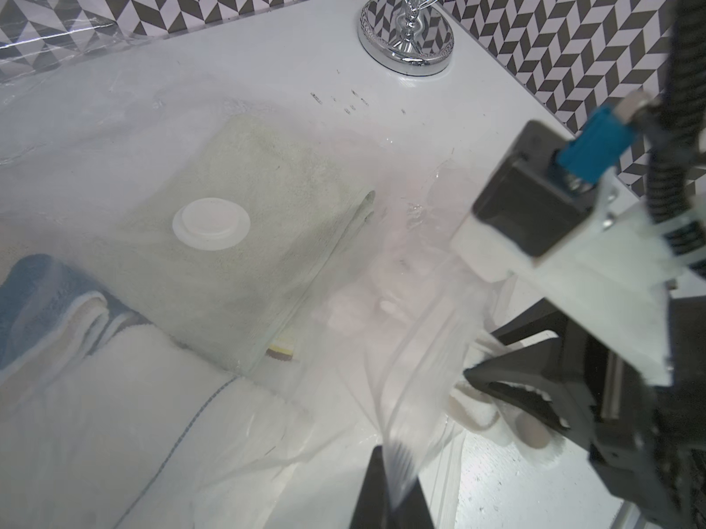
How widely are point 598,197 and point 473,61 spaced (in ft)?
1.676

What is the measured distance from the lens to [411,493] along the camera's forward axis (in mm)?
67

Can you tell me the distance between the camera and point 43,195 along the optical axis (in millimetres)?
285

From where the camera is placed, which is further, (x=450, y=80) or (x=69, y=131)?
(x=450, y=80)

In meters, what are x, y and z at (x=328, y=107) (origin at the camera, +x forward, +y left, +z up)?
(0.391, 0.031, 0.190)

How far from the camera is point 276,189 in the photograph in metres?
0.322

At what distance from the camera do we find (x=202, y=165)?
32.1 centimetres

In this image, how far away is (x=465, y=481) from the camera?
24.7cm

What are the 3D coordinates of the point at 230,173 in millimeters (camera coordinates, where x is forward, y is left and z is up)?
(322, 128, 89)

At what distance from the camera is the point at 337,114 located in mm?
390

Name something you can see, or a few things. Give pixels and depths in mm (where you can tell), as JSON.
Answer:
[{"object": "folded towel", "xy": [476, 413]}, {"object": "white towel", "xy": [77, 439]}, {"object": "pale green towel", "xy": [276, 175], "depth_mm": 330}, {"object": "vacuum bag", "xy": [110, 120], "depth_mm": 331}]

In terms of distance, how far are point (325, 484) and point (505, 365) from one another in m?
0.169

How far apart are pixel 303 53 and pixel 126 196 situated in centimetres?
29.4

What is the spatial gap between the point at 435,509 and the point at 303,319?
0.603 ft

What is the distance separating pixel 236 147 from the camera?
13.28 inches

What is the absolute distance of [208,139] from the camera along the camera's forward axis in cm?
33.8

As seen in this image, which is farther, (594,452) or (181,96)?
(181,96)
